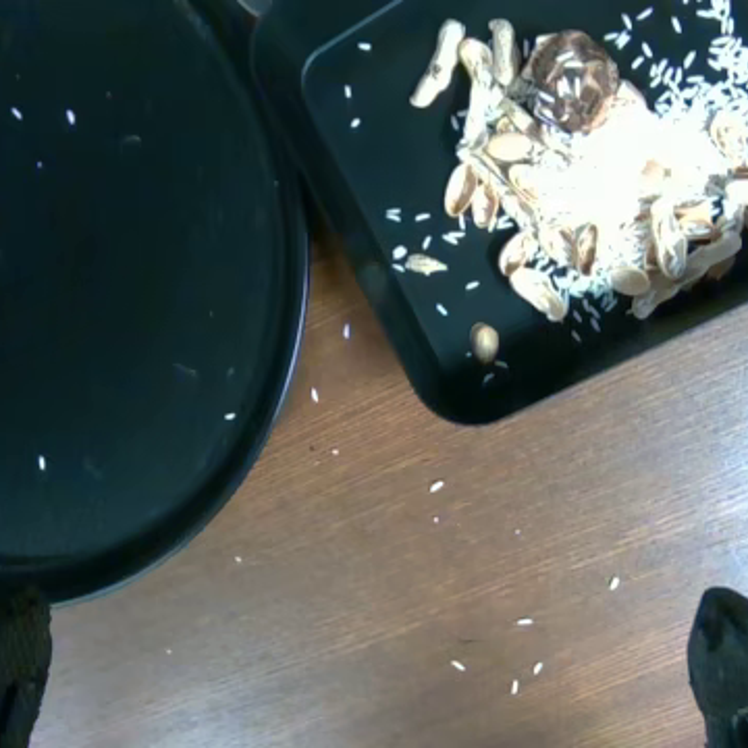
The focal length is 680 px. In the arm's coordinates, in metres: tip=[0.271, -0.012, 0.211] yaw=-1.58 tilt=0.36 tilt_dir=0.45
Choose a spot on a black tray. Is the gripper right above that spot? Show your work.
Black tray: pixel (379, 167)
Going straight down, the gripper lands at: (443, 410)
Error right in the image ≈ -0.032 m
Error up in the image ≈ 0.103 m
Image right, in the arm's axes = (cos(yaw), sin(yaw)) = (cos(-1.58), sin(-1.58)) = (-0.009, -1.000)
Image up, in the arm's axes = (-sin(yaw), cos(yaw)) = (1.000, -0.009)
Move = error right × image right + error up × image up = -0.032 × (-0.009, -1.000) + 0.103 × (1.000, -0.009) = (0.103, 0.031) m
Target = tip + move = (0.271, -0.012) + (0.103, 0.031) = (0.374, 0.019) m
Distance to move = √(0.103² + 0.031²) = 0.108 m
Lined up (within 0.02 m)? 0.108 ≥ 0.02, so no
